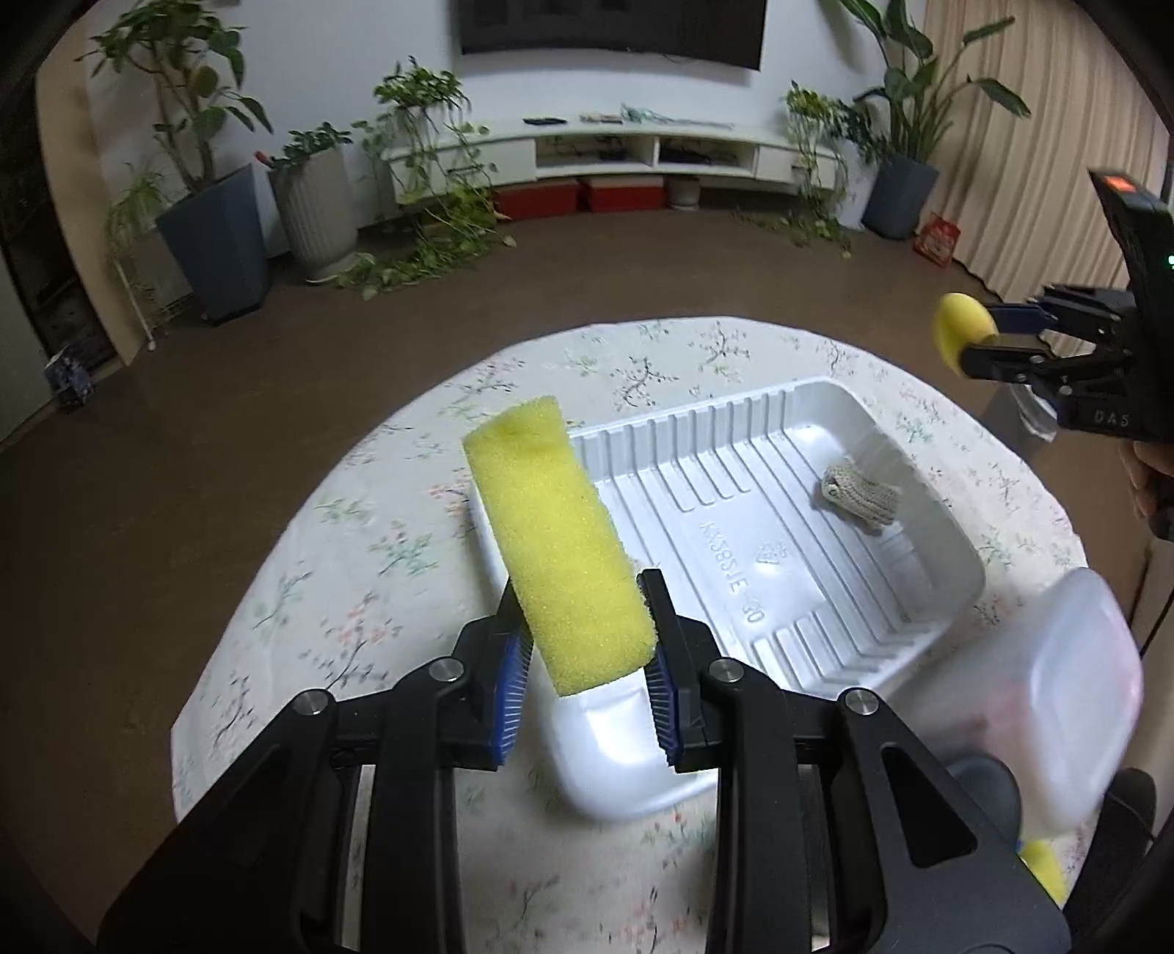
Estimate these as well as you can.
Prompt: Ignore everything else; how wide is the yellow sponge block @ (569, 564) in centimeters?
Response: Approx. 2.4cm.

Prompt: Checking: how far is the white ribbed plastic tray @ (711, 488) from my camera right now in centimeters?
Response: Approx. 27.0cm.

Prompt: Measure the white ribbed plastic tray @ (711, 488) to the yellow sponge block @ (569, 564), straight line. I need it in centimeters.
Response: Approx. 19.6cm.

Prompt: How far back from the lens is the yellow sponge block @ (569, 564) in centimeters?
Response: Approx. 9.2cm.

